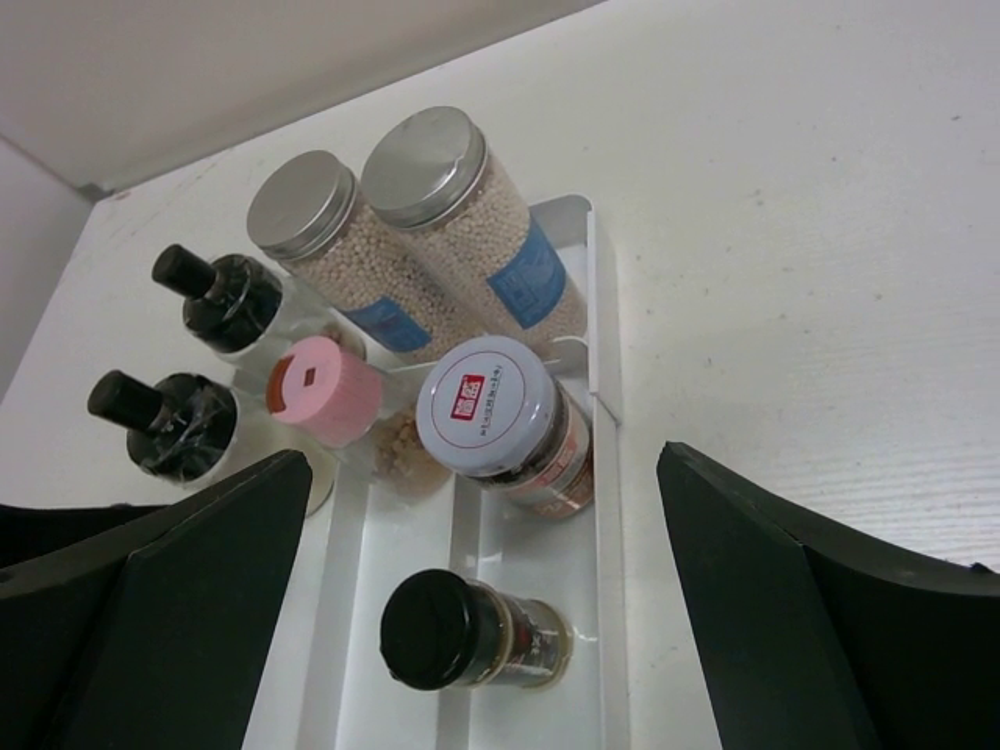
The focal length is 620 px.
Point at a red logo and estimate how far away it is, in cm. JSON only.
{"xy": [471, 389], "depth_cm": 26.4}
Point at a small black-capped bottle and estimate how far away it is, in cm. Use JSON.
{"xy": [247, 311], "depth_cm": 35.3}
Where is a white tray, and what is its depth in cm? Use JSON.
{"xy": [386, 538], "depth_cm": 36.6}
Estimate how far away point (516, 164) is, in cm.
46.3
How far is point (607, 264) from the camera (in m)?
0.36
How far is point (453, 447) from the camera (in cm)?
25.6
